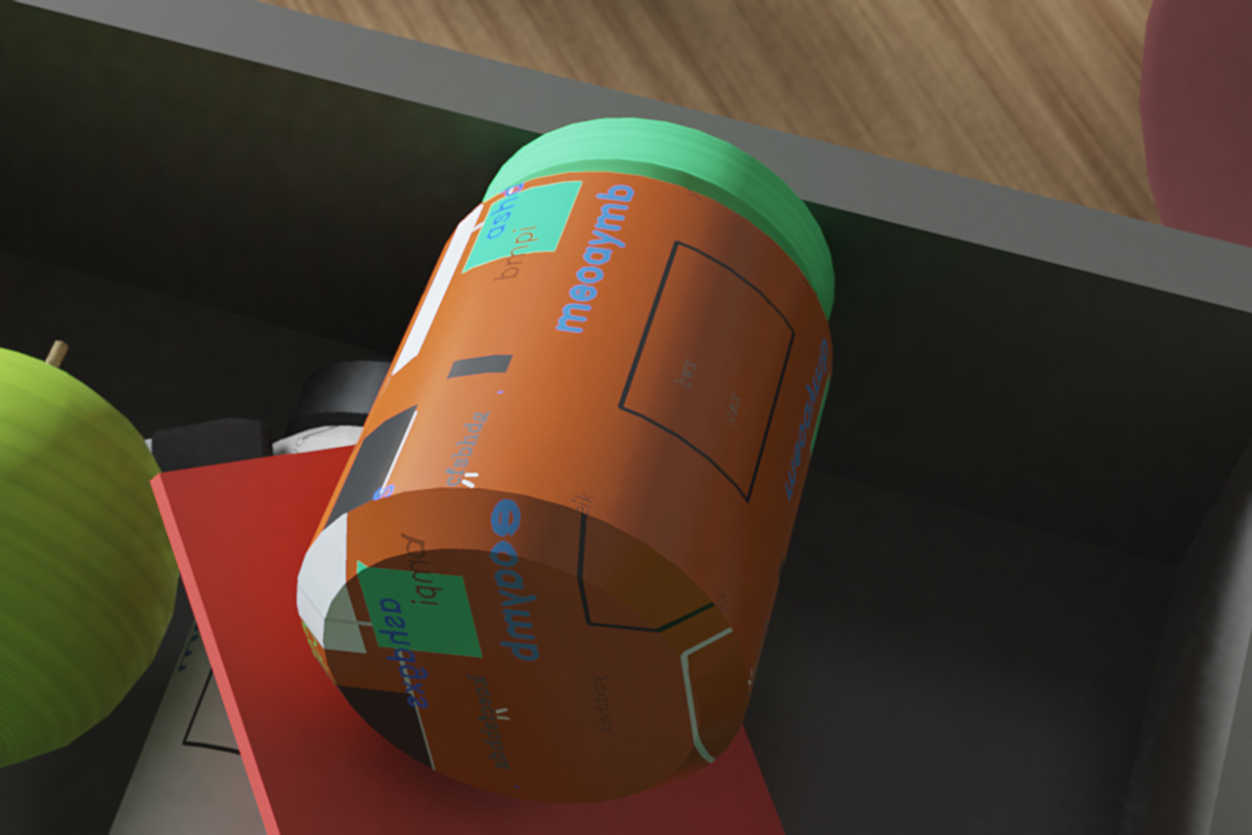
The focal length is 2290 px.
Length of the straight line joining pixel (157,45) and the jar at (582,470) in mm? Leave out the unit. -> 140
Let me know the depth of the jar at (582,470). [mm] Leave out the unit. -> 320
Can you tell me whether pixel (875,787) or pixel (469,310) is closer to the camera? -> pixel (469,310)
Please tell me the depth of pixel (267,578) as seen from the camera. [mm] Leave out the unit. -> 366
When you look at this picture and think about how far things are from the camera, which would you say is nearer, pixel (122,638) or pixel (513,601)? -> pixel (513,601)
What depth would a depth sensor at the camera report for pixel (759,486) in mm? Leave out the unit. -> 341
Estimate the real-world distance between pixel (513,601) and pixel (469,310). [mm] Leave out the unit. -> 51
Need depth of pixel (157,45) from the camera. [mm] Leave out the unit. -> 410
